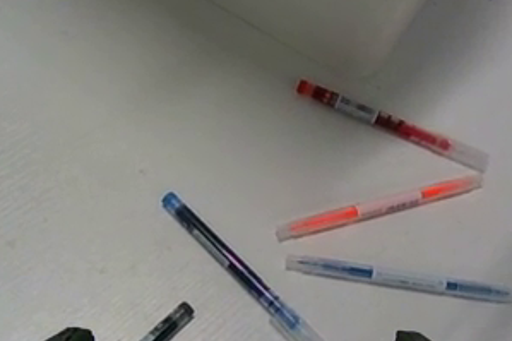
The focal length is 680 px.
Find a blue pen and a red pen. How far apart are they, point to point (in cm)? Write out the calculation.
Blue pen: at (286, 321), depth ≈ 39.1 cm
Red pen: at (439, 143), depth ≈ 46.6 cm
Difference in the image plane ≈ 16.0 cm
Depth difference = 46.6 − 39.1 = 7.5 cm
Total distance = √(difference in the image plane² + depth difference²) = √(16.0² + 7.5²) = 17.7 cm
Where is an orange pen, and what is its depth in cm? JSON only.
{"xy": [329, 220], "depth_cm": 42.5}
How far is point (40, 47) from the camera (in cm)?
44.0
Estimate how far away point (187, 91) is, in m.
0.45
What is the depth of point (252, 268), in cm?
40.7
